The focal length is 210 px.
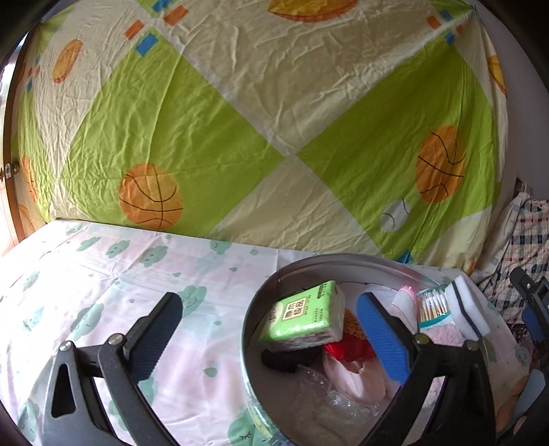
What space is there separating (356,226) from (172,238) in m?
0.352

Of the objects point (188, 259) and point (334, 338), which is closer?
point (334, 338)

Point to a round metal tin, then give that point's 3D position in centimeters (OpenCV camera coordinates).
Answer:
[343,257], at (10.0, 3.1, 26.5)

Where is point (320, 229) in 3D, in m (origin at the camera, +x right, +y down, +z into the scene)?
(0.096, -0.009, 0.377)

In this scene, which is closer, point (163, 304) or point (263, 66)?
point (163, 304)

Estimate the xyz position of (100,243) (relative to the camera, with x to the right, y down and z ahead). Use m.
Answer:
(-0.357, 0.019, 0.341)

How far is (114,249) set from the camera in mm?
333

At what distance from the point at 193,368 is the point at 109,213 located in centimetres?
38.6

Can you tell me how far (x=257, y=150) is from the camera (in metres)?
0.297

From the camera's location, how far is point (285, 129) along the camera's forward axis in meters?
0.279

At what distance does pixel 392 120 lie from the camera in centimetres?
26.8

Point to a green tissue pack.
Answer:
(302,316)

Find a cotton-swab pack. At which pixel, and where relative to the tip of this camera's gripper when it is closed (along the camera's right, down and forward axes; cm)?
(434, 307), offset (19.7, 5.2, 4.9)

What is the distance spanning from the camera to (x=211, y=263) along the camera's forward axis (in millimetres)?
336

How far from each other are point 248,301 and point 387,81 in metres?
0.393

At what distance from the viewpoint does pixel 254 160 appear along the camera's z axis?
0.307 meters

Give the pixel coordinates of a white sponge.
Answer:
[467,305]

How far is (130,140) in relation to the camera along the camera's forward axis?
28.2 cm

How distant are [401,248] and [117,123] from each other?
603 millimetres

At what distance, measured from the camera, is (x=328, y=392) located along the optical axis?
129mm

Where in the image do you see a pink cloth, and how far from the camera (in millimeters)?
(347, 374), 135 millimeters

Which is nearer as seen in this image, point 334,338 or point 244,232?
point 334,338

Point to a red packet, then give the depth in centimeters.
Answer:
[347,347], 13.8 centimeters
